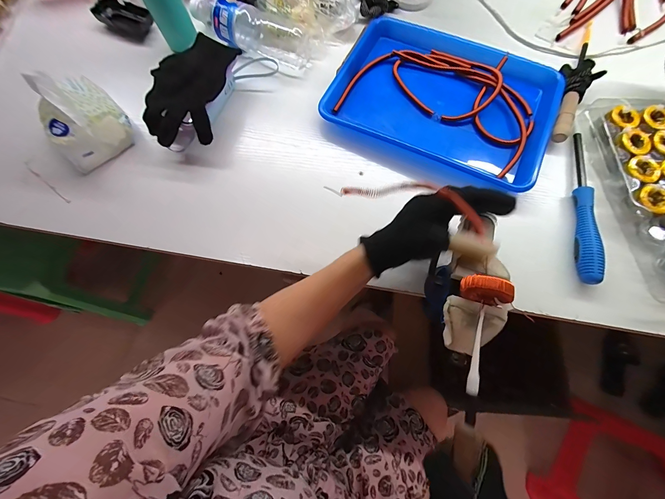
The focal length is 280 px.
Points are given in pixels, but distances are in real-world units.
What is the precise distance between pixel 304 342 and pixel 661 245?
460 mm

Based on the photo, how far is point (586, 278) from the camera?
1.169ft

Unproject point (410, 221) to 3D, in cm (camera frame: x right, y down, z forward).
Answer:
(8.3, -3.0, 30.0)

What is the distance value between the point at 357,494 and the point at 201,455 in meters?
0.374

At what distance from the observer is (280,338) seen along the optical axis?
30.9cm

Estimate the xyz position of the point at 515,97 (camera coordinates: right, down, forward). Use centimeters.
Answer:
(29.0, -24.0, 44.7)

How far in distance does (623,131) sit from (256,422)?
23.95 inches

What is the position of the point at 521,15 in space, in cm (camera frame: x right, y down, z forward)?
(36.2, -44.7, 54.1)

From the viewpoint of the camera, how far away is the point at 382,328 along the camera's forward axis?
2.106 feet

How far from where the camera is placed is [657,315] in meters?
0.358

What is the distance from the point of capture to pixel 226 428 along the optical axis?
0.790 feet

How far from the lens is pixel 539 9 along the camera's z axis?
0.546 metres

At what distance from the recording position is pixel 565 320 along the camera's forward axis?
35.6 cm

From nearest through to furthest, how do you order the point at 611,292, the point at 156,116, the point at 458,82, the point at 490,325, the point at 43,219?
the point at 490,325, the point at 611,292, the point at 156,116, the point at 458,82, the point at 43,219

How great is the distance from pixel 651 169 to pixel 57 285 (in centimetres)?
144.9

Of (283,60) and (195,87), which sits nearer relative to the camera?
(195,87)

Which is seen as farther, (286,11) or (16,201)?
(16,201)

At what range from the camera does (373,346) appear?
58.9cm

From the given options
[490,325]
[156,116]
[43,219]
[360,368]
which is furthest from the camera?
[43,219]

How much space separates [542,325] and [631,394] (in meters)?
0.605

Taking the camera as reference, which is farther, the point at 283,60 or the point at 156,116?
the point at 283,60

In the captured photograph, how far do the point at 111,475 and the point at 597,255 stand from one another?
0.500 m

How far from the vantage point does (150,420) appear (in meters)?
0.174
